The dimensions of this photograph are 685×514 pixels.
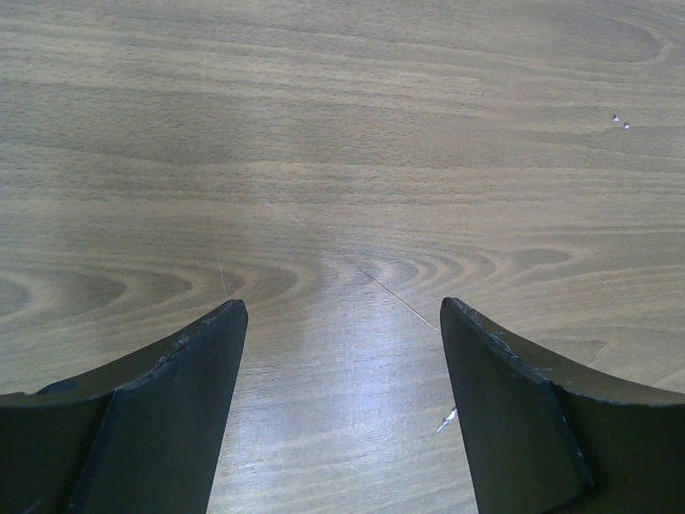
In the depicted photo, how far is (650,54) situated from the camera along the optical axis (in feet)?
0.929

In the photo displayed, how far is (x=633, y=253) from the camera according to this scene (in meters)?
0.278

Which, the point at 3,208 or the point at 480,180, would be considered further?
the point at 480,180

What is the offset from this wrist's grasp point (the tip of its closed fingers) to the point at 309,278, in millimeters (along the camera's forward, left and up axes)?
(60, 16, 8)

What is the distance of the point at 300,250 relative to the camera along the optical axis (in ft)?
0.681

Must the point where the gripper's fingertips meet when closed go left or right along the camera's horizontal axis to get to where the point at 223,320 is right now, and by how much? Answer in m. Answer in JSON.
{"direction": "left", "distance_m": 0.035}

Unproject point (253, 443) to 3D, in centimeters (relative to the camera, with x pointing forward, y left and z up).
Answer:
(20.1, 4.5, -8.8)

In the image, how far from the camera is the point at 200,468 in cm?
10.5

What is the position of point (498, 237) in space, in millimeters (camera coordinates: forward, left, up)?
(244, -89, 13)

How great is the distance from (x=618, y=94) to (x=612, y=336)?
160 millimetres

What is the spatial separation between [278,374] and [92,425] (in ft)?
0.482

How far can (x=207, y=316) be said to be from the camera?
4.89 inches

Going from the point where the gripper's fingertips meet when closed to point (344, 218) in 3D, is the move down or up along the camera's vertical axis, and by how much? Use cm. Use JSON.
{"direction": "up", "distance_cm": 3.9}

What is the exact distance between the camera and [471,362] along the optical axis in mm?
116

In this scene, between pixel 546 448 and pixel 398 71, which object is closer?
pixel 546 448

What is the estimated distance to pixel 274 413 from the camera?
0.204m

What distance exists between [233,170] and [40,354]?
114mm

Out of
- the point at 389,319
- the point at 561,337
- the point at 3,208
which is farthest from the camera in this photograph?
the point at 561,337

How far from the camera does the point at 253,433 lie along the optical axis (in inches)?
7.90

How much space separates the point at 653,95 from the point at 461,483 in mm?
284

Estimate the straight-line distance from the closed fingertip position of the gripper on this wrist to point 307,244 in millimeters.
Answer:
67

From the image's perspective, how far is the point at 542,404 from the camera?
75 millimetres

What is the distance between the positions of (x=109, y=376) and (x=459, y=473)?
215 mm

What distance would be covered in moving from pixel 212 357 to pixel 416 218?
145 millimetres

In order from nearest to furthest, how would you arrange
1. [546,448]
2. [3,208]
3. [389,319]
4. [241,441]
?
[546,448], [3,208], [241,441], [389,319]

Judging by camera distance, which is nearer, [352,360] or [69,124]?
[69,124]

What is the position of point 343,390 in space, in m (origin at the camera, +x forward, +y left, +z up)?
(0.215, 0.002, -0.067)
